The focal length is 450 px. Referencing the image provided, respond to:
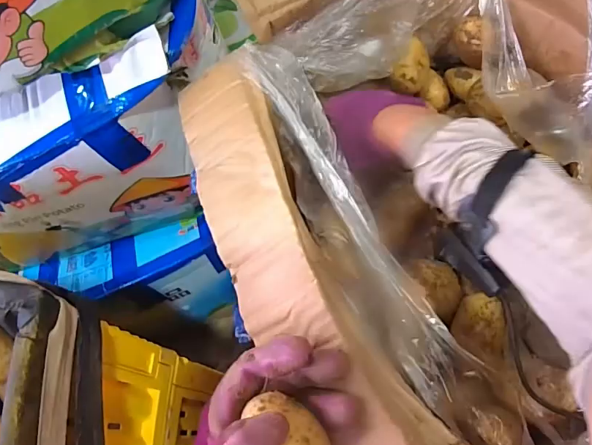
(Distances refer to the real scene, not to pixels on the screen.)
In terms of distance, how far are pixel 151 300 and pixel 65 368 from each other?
15.71 inches

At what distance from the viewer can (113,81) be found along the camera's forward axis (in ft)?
1.196

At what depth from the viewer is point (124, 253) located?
633 mm

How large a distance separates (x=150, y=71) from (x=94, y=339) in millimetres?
223

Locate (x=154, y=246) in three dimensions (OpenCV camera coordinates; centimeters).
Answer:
(-20.5, 2.9, 62.7)

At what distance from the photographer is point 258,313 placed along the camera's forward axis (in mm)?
308

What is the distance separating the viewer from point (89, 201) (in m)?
0.474

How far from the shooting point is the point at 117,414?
36.7cm

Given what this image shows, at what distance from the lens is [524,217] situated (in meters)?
0.258

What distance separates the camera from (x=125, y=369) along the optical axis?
14.49 inches

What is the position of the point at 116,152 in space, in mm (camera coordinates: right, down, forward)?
(-175, -71, 410)

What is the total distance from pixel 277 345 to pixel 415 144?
0.187m

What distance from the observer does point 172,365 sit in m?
0.451

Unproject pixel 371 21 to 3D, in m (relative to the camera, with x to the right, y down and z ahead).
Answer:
(0.067, -0.200, 0.407)

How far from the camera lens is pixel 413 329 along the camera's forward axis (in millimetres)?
354

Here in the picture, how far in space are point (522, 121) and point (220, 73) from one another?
32.5cm
